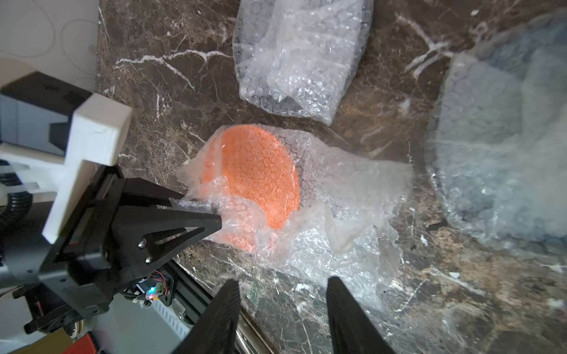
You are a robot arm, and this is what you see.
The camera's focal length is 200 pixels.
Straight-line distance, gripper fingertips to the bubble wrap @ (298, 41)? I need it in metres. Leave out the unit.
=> 0.197
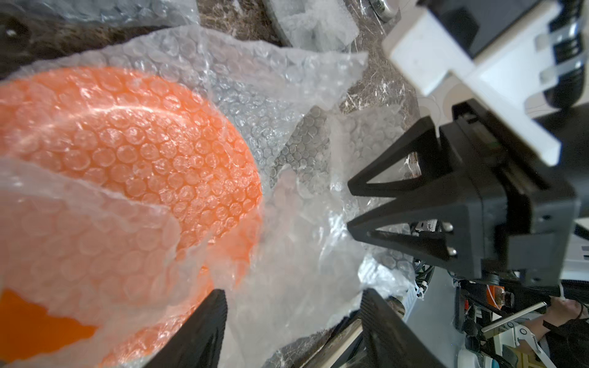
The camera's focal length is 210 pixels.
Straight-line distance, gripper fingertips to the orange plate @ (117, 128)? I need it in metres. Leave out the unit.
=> 0.128
